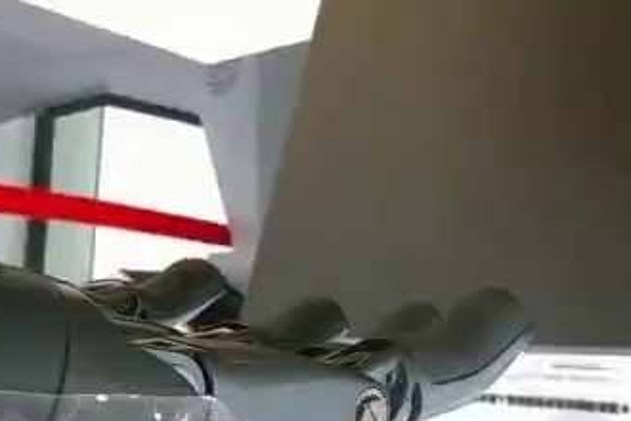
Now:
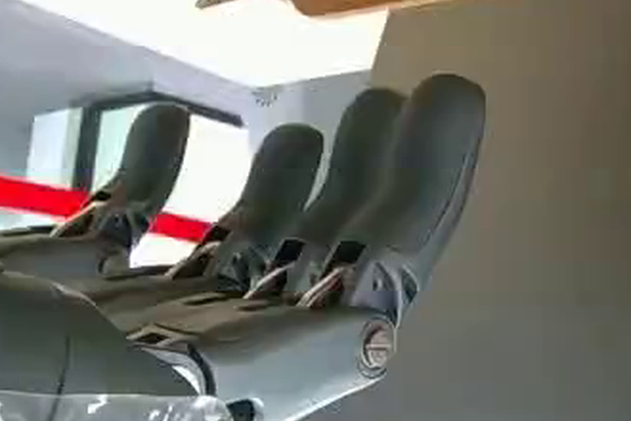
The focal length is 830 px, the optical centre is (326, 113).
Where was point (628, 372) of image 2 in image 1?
[572, 243]
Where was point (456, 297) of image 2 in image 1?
[411, 198]
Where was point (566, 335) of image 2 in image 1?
[515, 219]
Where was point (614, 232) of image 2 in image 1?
[554, 122]
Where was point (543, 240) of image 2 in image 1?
[489, 137]
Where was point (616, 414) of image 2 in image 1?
[563, 282]
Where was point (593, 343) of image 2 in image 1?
[539, 222]
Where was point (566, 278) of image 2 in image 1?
[512, 168]
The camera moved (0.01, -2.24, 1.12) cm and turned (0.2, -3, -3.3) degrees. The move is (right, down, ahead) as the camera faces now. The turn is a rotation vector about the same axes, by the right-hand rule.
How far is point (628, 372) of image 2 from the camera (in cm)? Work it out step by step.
Same point in image 1: (572, 243)
Lens distortion: small
Without the rotation = (572, 243) rotated by (-0.2, 3, 3.3) degrees = (612, 264)
Parallax in y = 264 - 372 = -108 px
Pixels from centre = 264 - 113 = 151 px
Depth = (focal length * move down - pixels from centre * move ahead) / parallax = (830 * (-2.24) - 151 * 1.12) / (-108) = (-1859.2 - 169.12) / (-108) = -2028.32 / (-108) = 18.8 cm
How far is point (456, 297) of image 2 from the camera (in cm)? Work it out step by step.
Same point in image 1: (411, 198)
Lens distortion: small
Without the rotation = (411, 198) rotated by (-0.2, 3, 3.3) degrees = (450, 208)
Parallax in y = 208 - 297 = -89 px
Pixels from centre = 208 - 113 = 95 px
Depth = (focal length * move down - pixels from centre * move ahead) / parallax = (830 * (-2.24) - 95 * 1.12) / (-89) = (-1859.2 - 106.4) / (-89) = -1965.6 / (-89) = 22.1 cm
